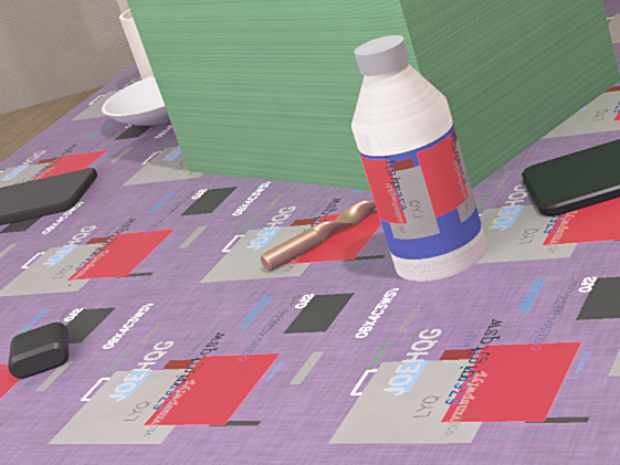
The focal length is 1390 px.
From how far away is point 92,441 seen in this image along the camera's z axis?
785mm

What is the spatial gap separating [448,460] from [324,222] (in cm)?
30.5

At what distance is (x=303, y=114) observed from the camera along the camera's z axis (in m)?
1.01

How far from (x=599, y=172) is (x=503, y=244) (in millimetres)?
87

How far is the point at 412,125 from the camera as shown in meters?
0.80

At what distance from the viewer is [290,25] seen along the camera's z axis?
97.2 centimetres

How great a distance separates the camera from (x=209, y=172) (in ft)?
3.73

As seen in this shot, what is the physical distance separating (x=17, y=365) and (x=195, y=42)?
1.012 feet

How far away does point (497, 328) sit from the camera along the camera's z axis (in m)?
0.76

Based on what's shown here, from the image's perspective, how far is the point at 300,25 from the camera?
3.164 feet

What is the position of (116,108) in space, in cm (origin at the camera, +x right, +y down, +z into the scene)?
(-18.6, -11.9, 133.8)

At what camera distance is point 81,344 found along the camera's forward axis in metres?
0.91

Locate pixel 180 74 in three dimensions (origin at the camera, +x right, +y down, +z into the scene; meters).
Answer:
(-0.102, -0.125, 1.097)

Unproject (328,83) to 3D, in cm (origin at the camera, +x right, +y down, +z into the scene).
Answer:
(1.3, -10.5, 97.2)

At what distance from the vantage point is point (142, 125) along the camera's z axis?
4.265 feet
